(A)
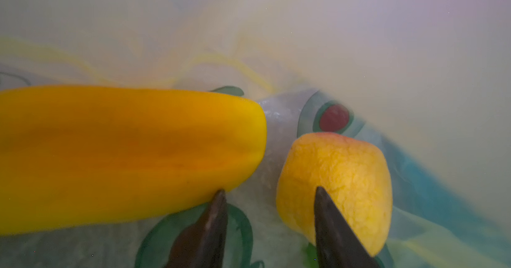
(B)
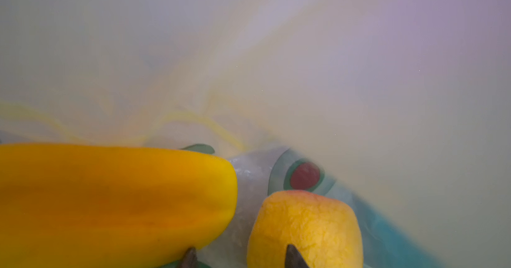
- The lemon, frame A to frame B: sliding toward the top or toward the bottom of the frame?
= toward the bottom
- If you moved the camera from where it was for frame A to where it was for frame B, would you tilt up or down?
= up
